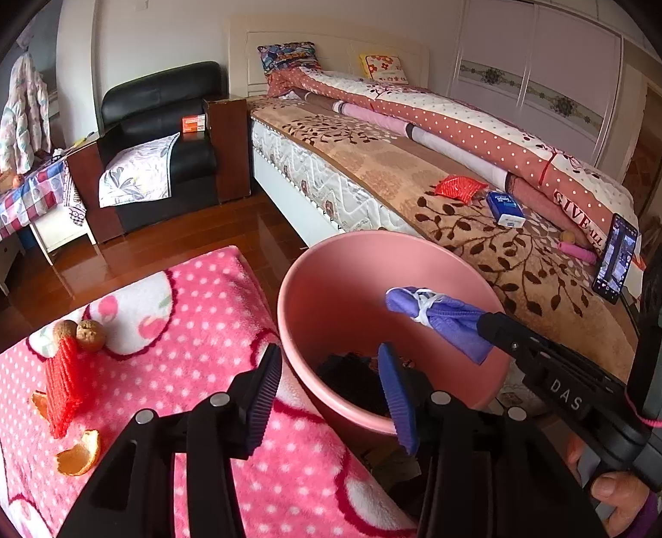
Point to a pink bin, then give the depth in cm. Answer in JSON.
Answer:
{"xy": [290, 301], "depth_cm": 22.8}

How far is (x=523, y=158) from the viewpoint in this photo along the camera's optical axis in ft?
1.290

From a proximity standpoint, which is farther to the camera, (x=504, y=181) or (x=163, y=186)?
(x=163, y=186)

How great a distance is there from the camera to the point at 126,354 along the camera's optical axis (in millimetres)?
192

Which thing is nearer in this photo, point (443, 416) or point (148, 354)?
point (443, 416)

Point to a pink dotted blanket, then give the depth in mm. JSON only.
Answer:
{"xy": [196, 317], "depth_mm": 231}

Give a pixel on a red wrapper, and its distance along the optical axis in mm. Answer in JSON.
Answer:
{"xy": [456, 188], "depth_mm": 423}

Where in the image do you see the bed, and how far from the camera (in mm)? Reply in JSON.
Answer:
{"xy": [377, 162], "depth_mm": 544}

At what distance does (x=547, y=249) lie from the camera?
348mm

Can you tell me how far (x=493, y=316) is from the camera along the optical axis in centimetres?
16.1

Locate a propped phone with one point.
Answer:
(615, 259)

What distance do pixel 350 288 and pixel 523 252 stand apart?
0.287m

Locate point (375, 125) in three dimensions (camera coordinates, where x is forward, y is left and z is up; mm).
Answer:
(793, -150, 484)

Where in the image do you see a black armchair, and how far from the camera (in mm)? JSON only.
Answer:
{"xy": [161, 119], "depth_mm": 1114}

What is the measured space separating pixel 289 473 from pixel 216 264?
22.1 centimetres

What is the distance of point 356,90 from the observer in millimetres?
829

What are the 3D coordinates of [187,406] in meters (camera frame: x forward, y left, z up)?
(0.171, 0.118, -0.110)

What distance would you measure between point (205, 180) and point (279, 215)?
0.418 m

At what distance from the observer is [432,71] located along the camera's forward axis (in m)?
1.950

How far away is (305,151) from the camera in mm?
742

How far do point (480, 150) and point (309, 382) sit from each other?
58.4 cm

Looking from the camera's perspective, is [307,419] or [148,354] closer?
[307,419]

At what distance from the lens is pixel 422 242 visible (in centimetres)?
30.1
